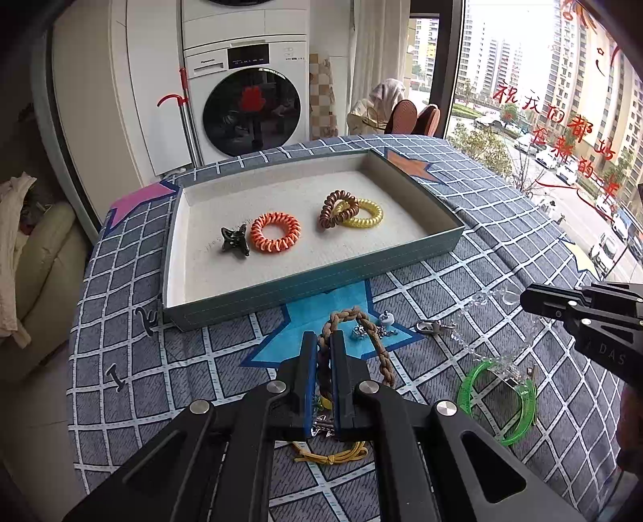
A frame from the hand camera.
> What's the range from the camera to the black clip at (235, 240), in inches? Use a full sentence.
From the viewpoint of this photo, the black clip at (235, 240) is 9.1 in away.
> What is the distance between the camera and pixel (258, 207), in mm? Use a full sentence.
The estimated depth of pixel (258, 207) from the camera is 294 mm.
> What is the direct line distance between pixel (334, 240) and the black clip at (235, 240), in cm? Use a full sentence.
As the crow flies, pixel (334, 240) to the black clip at (235, 240) is 10.0 cm.
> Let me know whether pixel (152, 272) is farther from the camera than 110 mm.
yes
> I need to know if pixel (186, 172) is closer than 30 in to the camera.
yes
